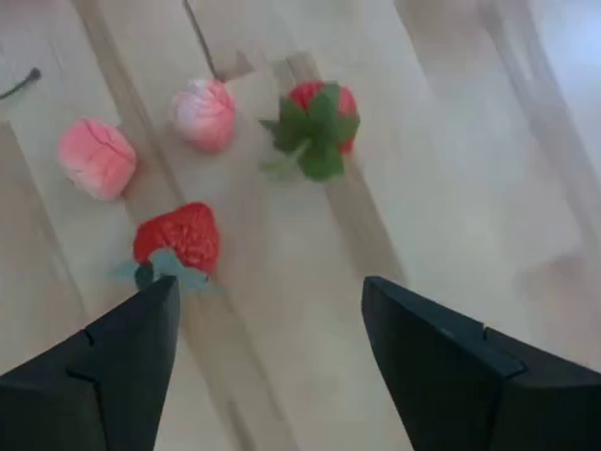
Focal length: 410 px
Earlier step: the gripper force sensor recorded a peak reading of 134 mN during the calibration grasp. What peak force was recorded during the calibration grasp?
The peak force recorded during the calibration grasp was 134 mN.
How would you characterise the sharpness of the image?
Somewhat soft and blurry.
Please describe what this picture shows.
The picture shows two red strawberry-like objects with green leaves and two pink bud-like objects on a pale wooden surface, viewed above the two dark fingers of a gripper.
Is the strawberry seen at (180,238) sitting left or right of the fingertips?
left
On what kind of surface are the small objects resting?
On a light wood-patterned surface.
